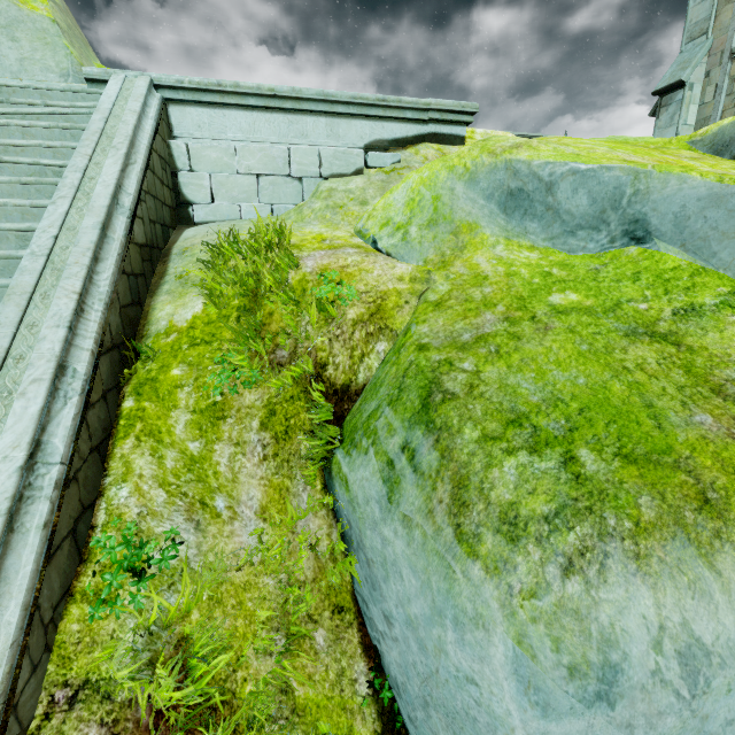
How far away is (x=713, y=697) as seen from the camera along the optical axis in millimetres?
1658

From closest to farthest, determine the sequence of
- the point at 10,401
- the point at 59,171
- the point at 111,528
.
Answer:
the point at 10,401
the point at 111,528
the point at 59,171

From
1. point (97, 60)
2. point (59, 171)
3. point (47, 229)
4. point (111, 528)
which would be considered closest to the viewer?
point (111, 528)

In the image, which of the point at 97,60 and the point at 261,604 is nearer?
the point at 261,604

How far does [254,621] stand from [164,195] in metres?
5.24

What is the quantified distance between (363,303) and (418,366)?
1121mm

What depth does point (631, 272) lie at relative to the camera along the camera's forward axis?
344cm

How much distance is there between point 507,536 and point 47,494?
265 centimetres

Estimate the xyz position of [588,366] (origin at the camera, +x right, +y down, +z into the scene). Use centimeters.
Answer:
(157, 0, 261)

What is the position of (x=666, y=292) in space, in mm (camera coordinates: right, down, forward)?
(2558, -643, 3143)

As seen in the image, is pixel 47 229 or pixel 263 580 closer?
pixel 263 580

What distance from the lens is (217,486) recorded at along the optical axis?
2.97m

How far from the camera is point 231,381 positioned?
3.30 m

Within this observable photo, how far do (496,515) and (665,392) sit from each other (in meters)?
1.40

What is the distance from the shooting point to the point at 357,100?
610 cm

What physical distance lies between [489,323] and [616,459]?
1408 millimetres

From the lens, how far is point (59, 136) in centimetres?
447

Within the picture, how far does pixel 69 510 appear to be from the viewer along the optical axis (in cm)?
229

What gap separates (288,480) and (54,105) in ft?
19.5

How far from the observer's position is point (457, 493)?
2189 mm

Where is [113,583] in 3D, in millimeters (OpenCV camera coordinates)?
(-1570, 1336, 2268)

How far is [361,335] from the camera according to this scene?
11.5 ft

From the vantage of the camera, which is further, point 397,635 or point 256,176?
point 256,176
